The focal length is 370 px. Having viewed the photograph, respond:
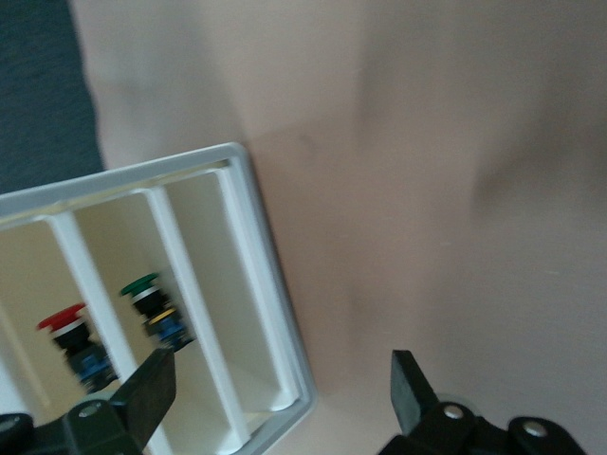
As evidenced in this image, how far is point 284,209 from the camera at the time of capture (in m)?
0.329

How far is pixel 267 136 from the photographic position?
31.1 centimetres

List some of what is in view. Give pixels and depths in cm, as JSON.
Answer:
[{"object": "red button", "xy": [64, 327], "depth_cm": 31.5}]

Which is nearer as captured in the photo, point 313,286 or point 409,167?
point 409,167

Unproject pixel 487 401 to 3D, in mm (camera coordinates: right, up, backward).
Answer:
(118, -111, -239)

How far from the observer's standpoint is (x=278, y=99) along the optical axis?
0.287 m

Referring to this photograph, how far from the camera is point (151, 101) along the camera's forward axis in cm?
44.7

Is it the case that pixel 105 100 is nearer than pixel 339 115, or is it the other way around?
pixel 339 115

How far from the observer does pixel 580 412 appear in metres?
0.198

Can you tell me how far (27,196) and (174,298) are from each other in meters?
0.158

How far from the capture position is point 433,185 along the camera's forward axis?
0.217 metres

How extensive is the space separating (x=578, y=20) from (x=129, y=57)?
467 millimetres

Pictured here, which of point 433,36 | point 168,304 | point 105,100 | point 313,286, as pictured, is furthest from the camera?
point 105,100

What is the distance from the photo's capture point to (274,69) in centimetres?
28.0

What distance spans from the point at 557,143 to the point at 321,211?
16.6 cm

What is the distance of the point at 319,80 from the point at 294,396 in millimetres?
307

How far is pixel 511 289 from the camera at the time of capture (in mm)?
203

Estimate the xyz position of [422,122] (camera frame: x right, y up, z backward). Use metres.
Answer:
(0.066, 0.062, -0.209)
